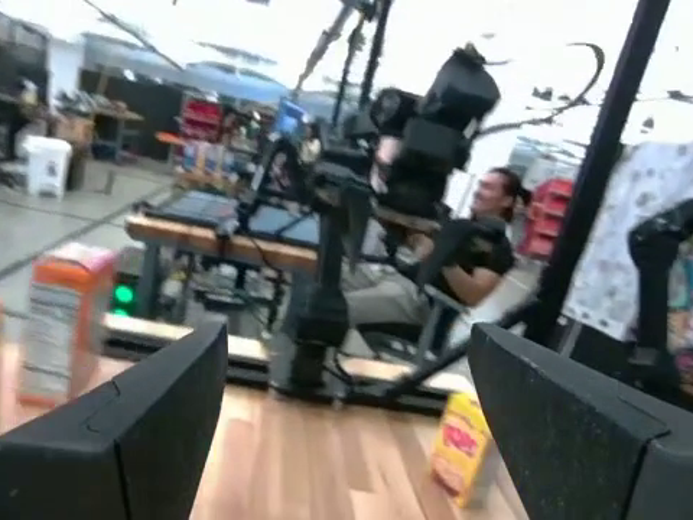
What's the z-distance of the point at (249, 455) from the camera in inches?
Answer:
23.3 inches
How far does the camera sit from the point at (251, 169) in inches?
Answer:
83.4 inches
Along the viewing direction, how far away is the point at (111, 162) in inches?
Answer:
210.6 inches
